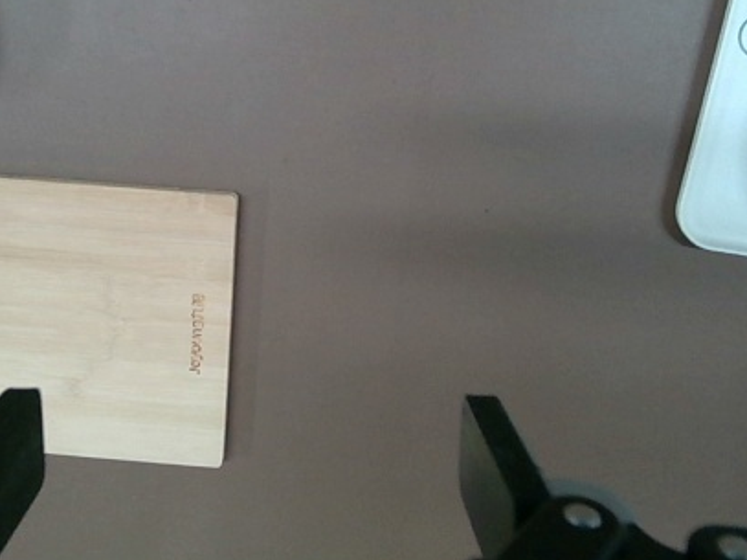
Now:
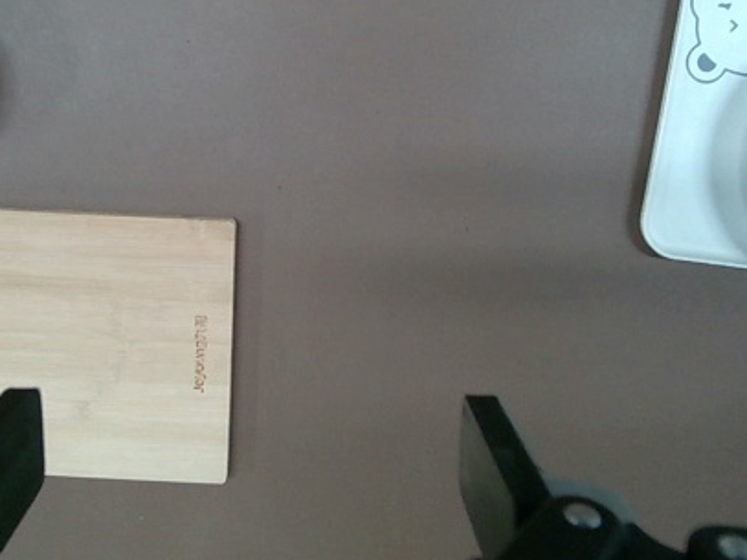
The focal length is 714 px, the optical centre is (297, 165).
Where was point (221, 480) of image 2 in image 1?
[217, 463]
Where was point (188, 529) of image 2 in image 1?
[181, 511]
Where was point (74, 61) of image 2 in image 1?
[65, 17]
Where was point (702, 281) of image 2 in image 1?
[739, 274]
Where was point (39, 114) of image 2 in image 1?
[28, 75]
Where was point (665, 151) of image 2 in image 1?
[708, 133]
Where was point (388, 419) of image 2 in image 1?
[394, 407]
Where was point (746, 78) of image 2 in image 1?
out of view
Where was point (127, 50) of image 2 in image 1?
[123, 7]
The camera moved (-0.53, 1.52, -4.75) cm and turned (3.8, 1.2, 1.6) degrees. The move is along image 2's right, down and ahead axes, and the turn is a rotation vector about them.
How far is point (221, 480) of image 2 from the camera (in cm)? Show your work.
Same point in image 1: (217, 463)
Lens distortion: small
With the camera's turn undone = (217, 463) rotated by (-3.8, -1.2, -1.6) degrees = (208, 524)
Shift in y = 524 − 480 = 44 px
Pixels from centre = 524 − 165 = 359 px
Depth = (focal length × move down − pixels from centre × move ahead) ÷ shift = (714 × 1.52 − 359 × (-4.75)) ÷ 44 = (1085.28 − (-1705.25)) ÷ 44 = 2790.53 ÷ 44 = 63.4 cm
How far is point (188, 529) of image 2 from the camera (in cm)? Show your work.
Same point in image 1: (181, 511)
Lens distortion: small
With the camera's turn undone = (181, 511) rotated by (-3.8, -1.2, -1.6) degrees = (172, 576)
Shift in y = 576 − 529 = 47 px
Pixels from centre = 576 − 165 = 411 px
Depth = (focal length × move down − pixels from centre × move ahead) ÷ shift = (714 × 1.52 − 411 × (-4.75)) ÷ 47 = (1085.28 − (-1952.25)) ÷ 47 = 3037.53 ÷ 47 = 64.6 cm
